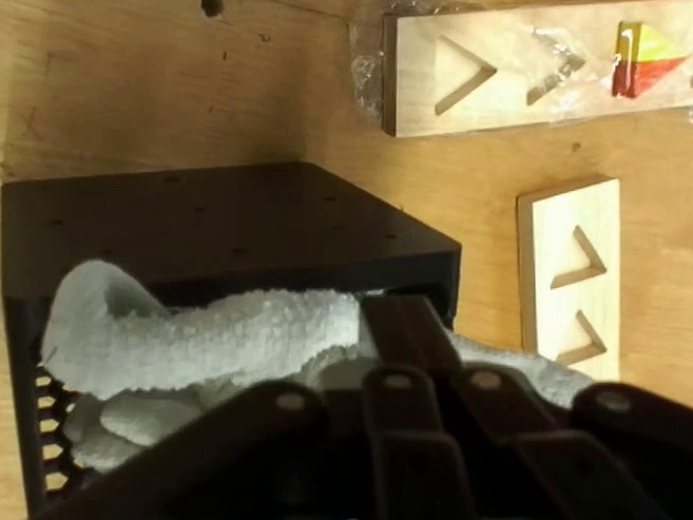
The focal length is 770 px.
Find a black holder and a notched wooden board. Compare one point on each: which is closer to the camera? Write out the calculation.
Black holder: at (209, 213), depth ≈ 27.1 cm
Notched wooden board: at (504, 68), depth ≈ 35.6 cm
Depths: 27.1 < 35.6
Closer to the camera: black holder
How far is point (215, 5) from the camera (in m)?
0.323
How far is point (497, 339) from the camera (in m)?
0.420
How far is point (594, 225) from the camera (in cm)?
40.2
